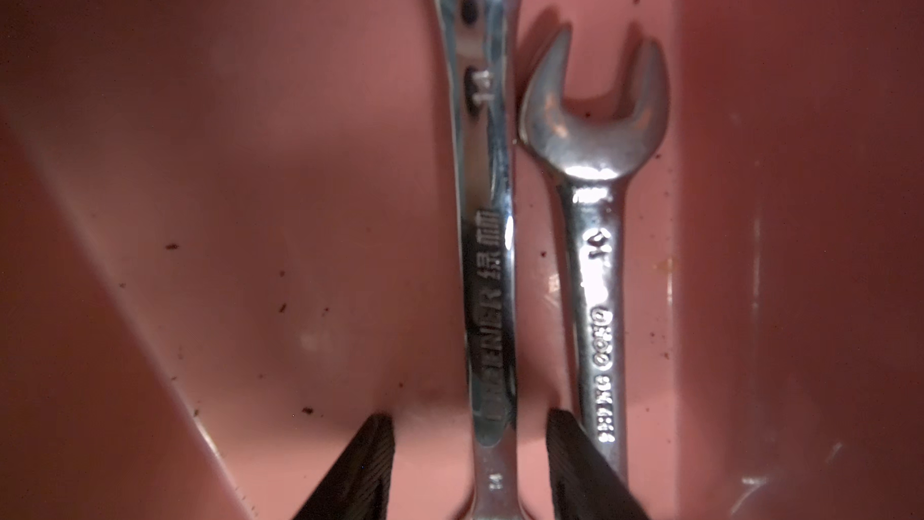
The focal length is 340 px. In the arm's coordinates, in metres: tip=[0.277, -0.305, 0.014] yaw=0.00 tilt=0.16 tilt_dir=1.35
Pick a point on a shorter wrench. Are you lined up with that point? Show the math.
Shorter wrench: pixel (597, 250)
Where the gripper would land: (475, 426)
Offset right in the picture ≈ 0.028 m
Offset up in the picture ≈ 0.050 m
Picture right, in the arm's axes = (cos(yaw), sin(yaw)) = (cos(0.00), sin(0.00)) = (1.000, 0.000)
Picture up, in the arm's axes = (-sin(yaw), cos(yaw)) = (0.000, 1.000)
Move = offset right * picture right + offset up * picture up = 0.028 * (1.000, 0.000) + 0.050 * (0.000, 1.000) = (0.028, 0.050) m
Target = tip + move = (0.277, -0.305) + (0.028, 0.050) = (0.305, -0.255) m
Length of the move = sqrt(0.028^2 + 0.050^2) = 0.057 m
Lined up (within 0.02 m)? 0.057 >= 0.02, so no
